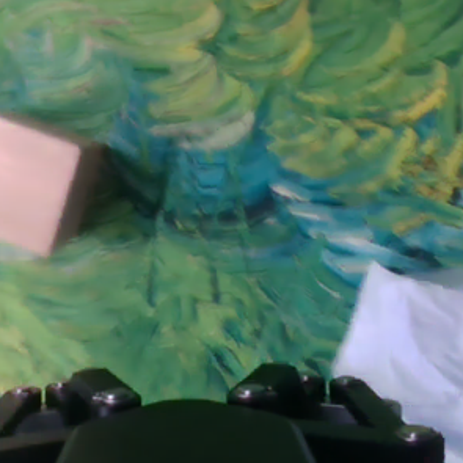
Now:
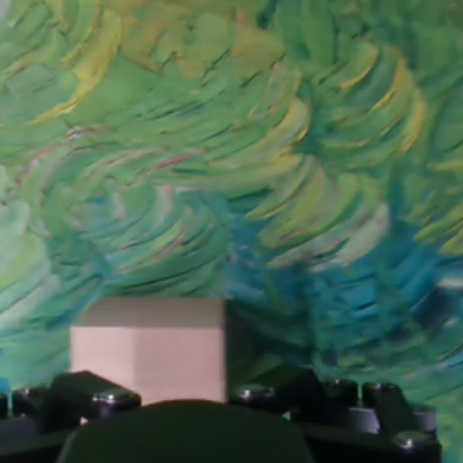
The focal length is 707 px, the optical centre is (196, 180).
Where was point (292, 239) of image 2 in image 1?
[174, 116]
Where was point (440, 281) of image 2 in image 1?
[274, 187]
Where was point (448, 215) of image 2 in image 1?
[298, 137]
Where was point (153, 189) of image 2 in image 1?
[79, 39]
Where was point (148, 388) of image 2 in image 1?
[9, 170]
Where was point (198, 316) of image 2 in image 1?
[70, 138]
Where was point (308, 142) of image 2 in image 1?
[211, 43]
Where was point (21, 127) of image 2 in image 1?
out of view
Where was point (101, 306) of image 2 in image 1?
[3, 110]
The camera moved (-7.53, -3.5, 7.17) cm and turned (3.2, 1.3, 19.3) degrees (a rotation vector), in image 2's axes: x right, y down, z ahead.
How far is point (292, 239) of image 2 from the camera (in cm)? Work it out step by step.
Same point in image 1: (174, 116)
Lens distortion: small
With the camera's turn undone = (174, 116) rotated by (-3.2, -1.3, -19.3) degrees = (145, 168)
Shift in x = 145 - 292 = -147 px
Pixels from centre = 145 - 196 = -51 px
Depth = (focal length * move right - pixels from centre * move ahead) / shift = (707 * (-7.53) - (-51) * 7.17) / (-147) = (-5323.71 - (-365.67)) / (-147) = -4958.04 / (-147) = 33.7 cm
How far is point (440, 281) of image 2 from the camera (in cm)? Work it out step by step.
Same point in image 1: (274, 187)
Lens distortion: small
With the camera's turn undone = (274, 187) rotated by (-3.2, -1.3, -19.3) degrees = (263, 202)
Shift in x = 263 - 440 = -177 px
Pixels from centre = 263 - 196 = 67 px
Depth = (focal length * move right - pixels from centre * move ahead) / shift = (707 * (-7.53) - 67 * 7.17) / (-177) = (-5323.71 - 480.39) / (-177) = -5804.1 / (-177) = 32.8 cm
